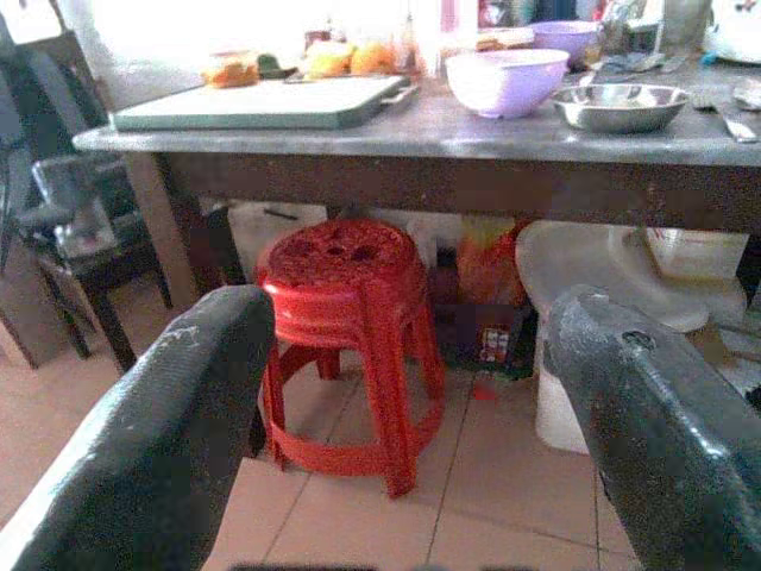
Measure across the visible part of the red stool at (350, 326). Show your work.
Actual size ≈ 48.2 cm
Edge pixels: (345, 219), (358, 476)
Size in pixels = √((358 - 345)² + (476 - 219)²) = 257 px
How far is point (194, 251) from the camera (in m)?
0.761
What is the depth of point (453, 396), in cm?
116.4
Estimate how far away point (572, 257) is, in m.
1.060
